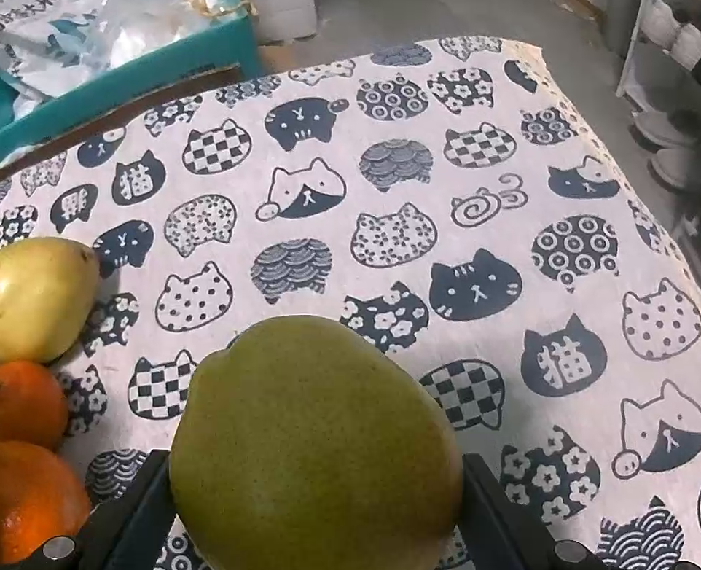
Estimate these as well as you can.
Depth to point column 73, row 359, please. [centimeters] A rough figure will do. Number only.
20
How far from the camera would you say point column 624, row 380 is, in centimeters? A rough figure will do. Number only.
16
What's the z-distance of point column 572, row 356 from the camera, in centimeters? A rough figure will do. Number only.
17
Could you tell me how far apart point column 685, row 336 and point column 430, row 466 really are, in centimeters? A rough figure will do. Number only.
15
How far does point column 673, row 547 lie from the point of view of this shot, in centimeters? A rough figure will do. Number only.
12
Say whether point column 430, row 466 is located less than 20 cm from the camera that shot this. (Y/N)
Y.
